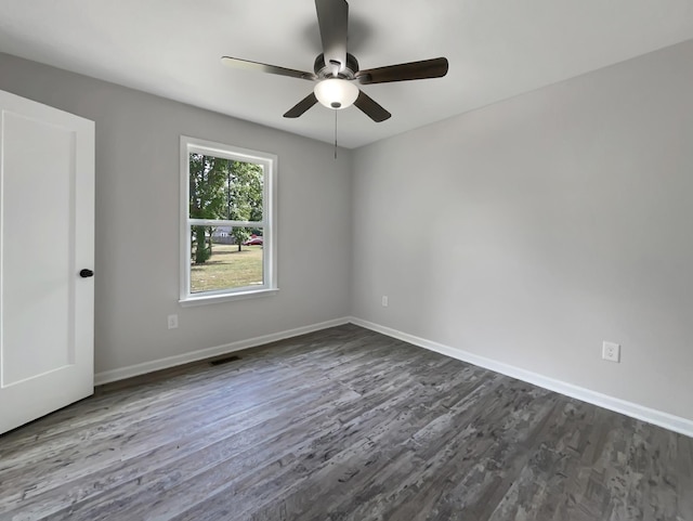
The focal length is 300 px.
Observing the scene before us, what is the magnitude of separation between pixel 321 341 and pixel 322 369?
74 cm

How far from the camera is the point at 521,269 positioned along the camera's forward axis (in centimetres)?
262

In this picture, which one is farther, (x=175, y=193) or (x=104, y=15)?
(x=175, y=193)

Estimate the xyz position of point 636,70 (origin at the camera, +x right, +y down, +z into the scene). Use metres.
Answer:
(1.99, -1.30, 2.05)

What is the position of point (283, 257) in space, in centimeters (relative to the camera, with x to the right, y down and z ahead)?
(-77, -4, 361)

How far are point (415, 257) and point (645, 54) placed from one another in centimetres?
233

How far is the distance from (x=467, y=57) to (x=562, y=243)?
1582 mm

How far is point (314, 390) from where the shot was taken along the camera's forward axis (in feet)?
7.91

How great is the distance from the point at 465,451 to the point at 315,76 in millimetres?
2403

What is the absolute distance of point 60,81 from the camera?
2.25 m

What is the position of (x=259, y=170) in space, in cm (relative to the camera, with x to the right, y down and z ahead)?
(-101, -104, 346)

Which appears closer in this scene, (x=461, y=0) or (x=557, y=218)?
(x=461, y=0)

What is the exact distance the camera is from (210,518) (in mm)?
1304

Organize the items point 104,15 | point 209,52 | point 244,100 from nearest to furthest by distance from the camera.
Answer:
point 104,15
point 209,52
point 244,100

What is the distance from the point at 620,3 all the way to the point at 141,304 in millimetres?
3888

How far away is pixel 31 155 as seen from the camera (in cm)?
193

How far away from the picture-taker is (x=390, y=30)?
183 centimetres

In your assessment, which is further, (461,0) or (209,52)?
(209,52)

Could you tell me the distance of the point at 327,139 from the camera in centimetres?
377

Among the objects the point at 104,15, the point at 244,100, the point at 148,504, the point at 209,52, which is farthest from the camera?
the point at 244,100

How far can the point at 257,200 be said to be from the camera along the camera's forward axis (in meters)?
3.46

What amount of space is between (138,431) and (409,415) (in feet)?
5.80

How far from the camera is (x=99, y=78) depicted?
7.80 feet
